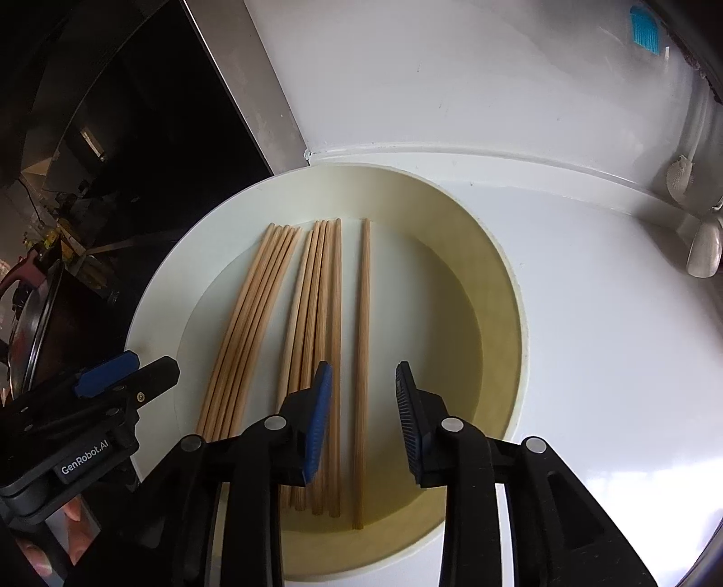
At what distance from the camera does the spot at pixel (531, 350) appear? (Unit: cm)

18.4 centimeters.

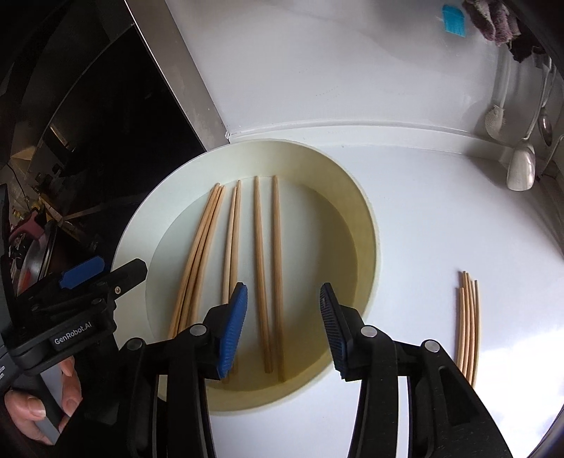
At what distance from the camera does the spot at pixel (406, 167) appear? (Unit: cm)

27.6 centimeters.

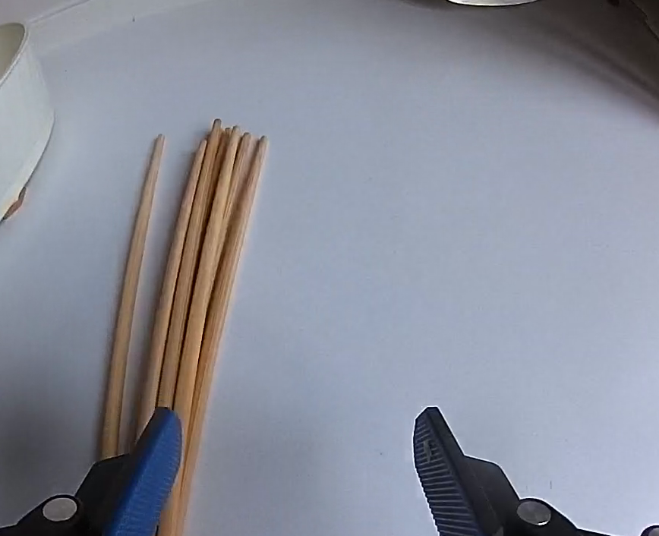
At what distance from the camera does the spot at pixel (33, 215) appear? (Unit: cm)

26.0 centimeters.

